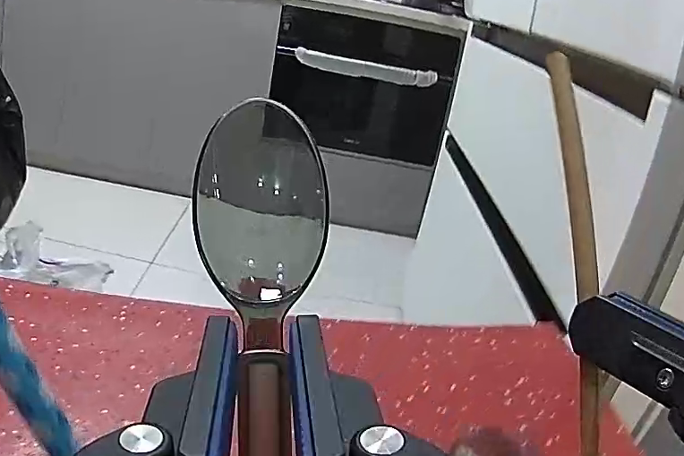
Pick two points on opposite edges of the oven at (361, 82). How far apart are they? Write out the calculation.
Real size ≈ 45.4 cm
Edge pixels: (349, 153), (373, 18)
Size in the image = √((373 − 349)² + (153 − 18)²) = 137 px
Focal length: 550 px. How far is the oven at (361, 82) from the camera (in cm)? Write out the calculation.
Distance = focal length × real size / size in the image = 550 × 45.4 / 137 = 182.3 cm
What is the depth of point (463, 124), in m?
1.150
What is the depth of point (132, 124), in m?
1.910
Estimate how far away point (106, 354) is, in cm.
38.6
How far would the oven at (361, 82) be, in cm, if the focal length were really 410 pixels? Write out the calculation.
Distance = focal length × real size / size in the image = 410 × 45.4 / 137 = 135.9 cm
